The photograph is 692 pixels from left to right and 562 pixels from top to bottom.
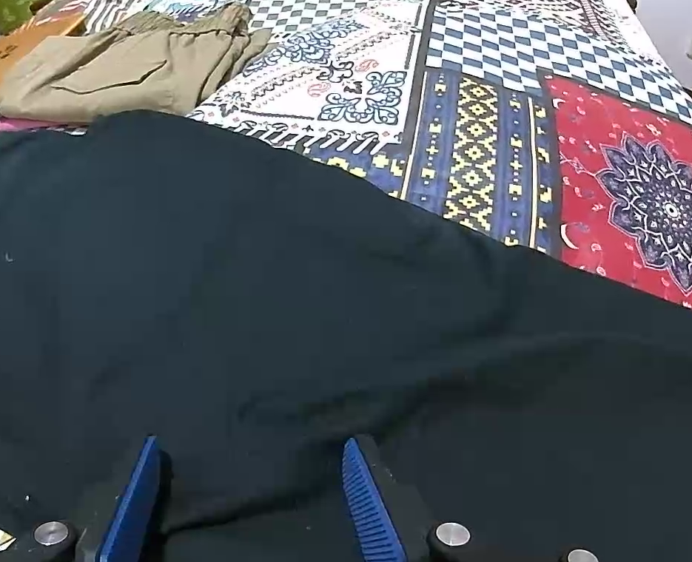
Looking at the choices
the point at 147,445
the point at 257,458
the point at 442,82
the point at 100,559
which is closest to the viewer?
the point at 100,559

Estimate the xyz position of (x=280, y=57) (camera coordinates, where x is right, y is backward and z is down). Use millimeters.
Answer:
(-41, -312, -168)

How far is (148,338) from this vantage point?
0.145m

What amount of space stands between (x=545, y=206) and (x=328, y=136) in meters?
0.134

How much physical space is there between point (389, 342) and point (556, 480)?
7.1 cm

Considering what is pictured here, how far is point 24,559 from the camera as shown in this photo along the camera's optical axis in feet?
0.170

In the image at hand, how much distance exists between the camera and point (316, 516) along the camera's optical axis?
10.9 cm

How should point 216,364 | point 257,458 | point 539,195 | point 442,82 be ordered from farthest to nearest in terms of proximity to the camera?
point 442,82
point 539,195
point 216,364
point 257,458

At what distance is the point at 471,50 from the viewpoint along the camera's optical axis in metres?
0.311

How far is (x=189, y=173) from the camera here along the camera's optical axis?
0.200m

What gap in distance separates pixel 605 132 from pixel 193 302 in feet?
0.953

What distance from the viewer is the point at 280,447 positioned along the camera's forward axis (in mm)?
121

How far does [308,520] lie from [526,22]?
424 mm

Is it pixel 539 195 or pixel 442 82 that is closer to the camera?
pixel 539 195

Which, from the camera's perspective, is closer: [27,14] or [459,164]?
[459,164]

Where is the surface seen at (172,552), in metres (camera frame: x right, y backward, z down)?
(-0.041, -0.093, 0.067)

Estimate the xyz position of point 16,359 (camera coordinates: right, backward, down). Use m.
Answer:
(-0.122, -0.138, 0.027)

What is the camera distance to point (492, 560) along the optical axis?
6.7 centimetres

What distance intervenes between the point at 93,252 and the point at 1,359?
60mm

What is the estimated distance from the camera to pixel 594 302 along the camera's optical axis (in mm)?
175

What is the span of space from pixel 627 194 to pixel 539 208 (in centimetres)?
7.9

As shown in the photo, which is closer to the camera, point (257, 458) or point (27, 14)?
point (257, 458)

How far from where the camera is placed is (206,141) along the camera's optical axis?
21.6 cm
